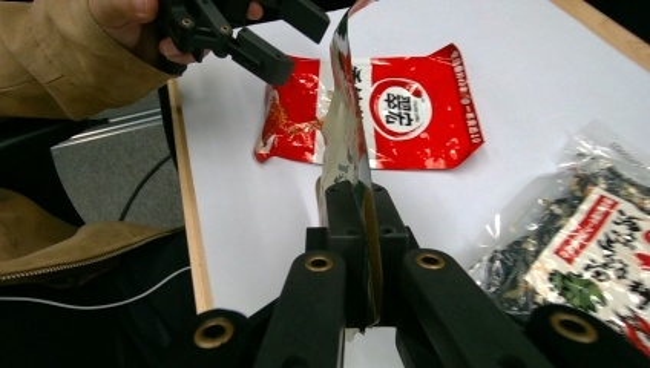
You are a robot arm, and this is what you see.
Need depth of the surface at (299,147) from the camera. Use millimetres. About 312mm.
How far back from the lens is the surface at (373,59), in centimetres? About 38.7cm.
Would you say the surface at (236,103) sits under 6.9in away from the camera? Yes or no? No.
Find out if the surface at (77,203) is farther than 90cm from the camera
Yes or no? Yes.
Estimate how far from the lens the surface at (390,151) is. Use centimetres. About 31.7cm.
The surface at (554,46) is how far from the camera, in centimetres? About 40.4cm.
